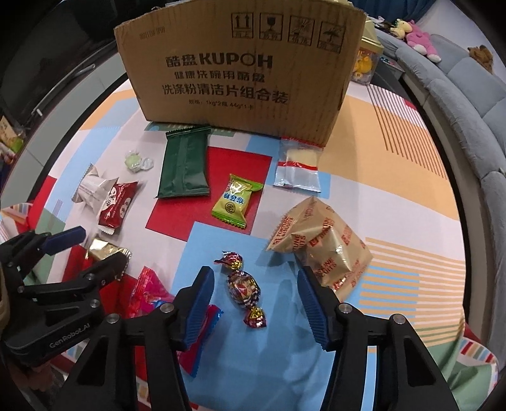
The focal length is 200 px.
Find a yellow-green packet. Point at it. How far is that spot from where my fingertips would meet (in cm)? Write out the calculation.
Where the fingertips would meet: pixel (257, 271), depth ≈ 12.9 cm
Yellow-green packet: pixel (231, 207), depth ≈ 16.0 cm
Ahead = object depth - fingertip depth = 16.0 - 12.9 = 3.1 cm
Right of the fingertips ≈ -2.1 cm
Down from the fingertips ≈ -4.5 cm
Total distance = sqrt(ahead^2 + right^2 + down^2) = sqrt(3.1^2 + (-2.1)^2 + (-4.5)^2) = 5.9 cm
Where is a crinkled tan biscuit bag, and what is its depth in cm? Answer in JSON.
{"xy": [311, 230], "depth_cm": 12.1}
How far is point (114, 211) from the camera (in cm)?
15.3
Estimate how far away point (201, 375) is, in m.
0.112
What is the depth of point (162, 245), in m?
0.157
